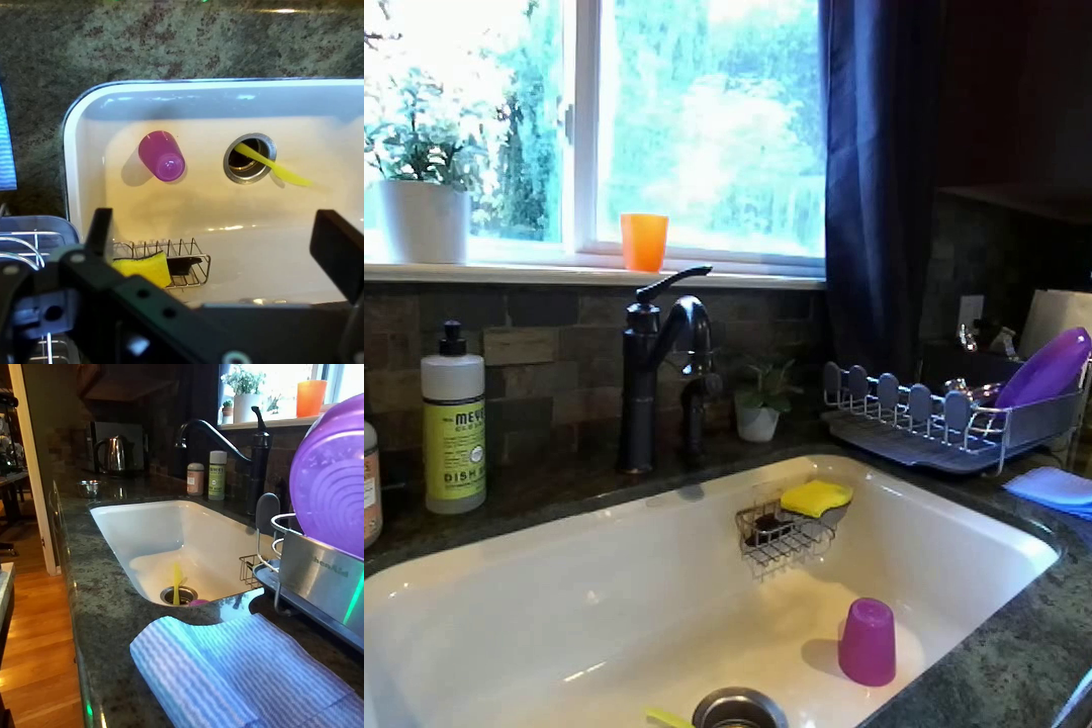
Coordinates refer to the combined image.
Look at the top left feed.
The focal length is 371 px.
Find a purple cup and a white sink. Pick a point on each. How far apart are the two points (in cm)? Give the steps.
Purple cup: pixel (159, 151), depth ≈ 64.0 cm
White sink: pixel (210, 202), depth ≈ 78.6 cm
Offset in the image plane ≈ 14.8 cm
Depth offset = 78.6 - 64.0 = 14.6 cm
Distance = sqrt(offset in the image plane^2 + depth offset^2) = sqrt(14.8^2 + 14.6^2) = 20.8 cm
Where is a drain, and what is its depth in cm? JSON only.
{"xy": [239, 170], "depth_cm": 77.5}
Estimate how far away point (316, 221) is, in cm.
15.8
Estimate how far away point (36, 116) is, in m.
0.435
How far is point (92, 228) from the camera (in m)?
0.137
